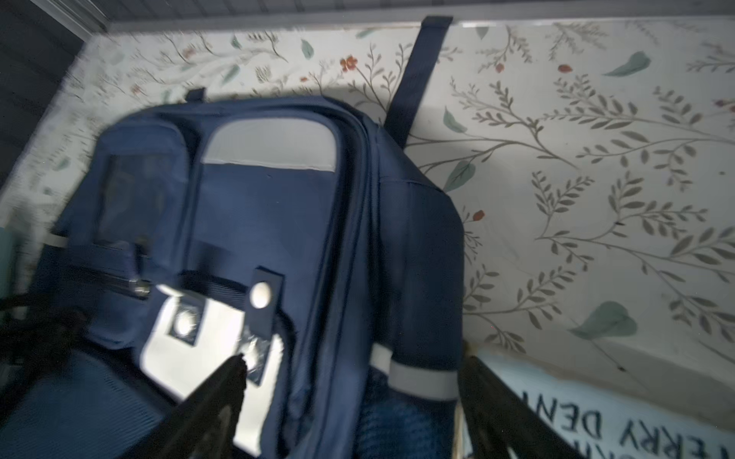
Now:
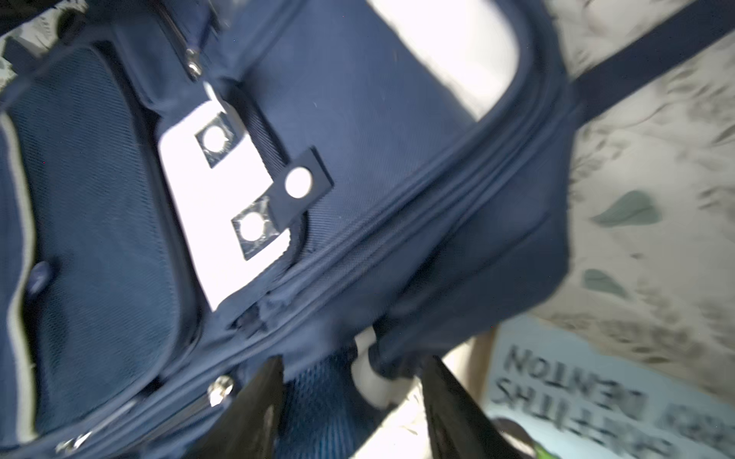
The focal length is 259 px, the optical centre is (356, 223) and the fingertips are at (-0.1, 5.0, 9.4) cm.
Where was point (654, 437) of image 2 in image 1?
out of view
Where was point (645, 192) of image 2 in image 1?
[617, 302]
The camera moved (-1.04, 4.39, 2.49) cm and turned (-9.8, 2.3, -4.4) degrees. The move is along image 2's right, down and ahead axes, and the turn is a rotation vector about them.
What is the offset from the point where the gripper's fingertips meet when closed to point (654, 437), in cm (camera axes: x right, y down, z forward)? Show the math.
In image 1: out of view, so can't triangulate
Estimated depth ≈ 10.4 cm
Right of the camera ≈ 12.0 cm
Down from the camera ≈ 8.1 cm
From the fingertips = (right, down, depth) − fingertips = (12.0, 8.1, 10.4) − (-0.1, 5.0, 9.4) = (12.1, 3.1, 1.0) cm
Would the fingertips close on that exact spot? no
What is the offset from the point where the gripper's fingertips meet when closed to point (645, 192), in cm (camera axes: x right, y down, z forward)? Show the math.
In image 1: (617, 302)
Lens distortion: small
Corrected for the turn = (617, 302) rotated by (9.8, -2.3, 4.4) degrees = (582, 271)
Shift in y = 271 − 192 = 79 px
Pixels from centre = 271 − 223 = 48 px
Depth = (focal length × move down − pixels from centre × move ahead) / shift = (259 × 4.39 − 48 × 2.49) / 79 = (1137.01 − 119.52) / 79 = 1017.49 / 79 = 12.9 cm
Right of the camera = (x − centre x) × depth / focal length = (645 − 356) × 12.9 / 259 = 14.4 cm
Down from the camera = (y − centre y) × depth / focal length = (192 − 223) × 12.9 / 259 = -1.5 cm
From the fingertips = (right, down, depth) − fingertips = (14.4, -1.5, 12.9) − (-0.1, 5.0, 9.4) = (14.5, -6.5, 3.5) cm
Would the fingertips close on that exact spot? no
